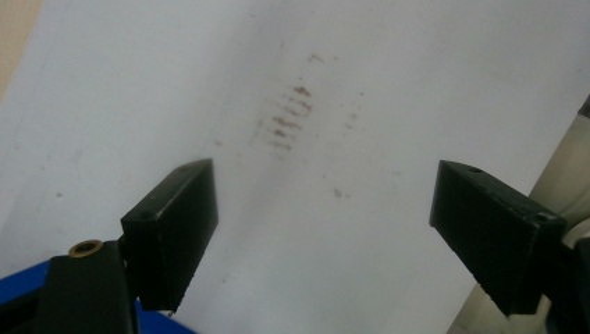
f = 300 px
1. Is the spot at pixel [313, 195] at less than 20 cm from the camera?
No
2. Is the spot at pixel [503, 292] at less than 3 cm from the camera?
No
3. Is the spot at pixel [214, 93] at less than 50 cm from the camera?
Yes
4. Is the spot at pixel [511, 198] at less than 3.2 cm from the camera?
No
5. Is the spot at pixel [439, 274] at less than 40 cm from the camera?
Yes
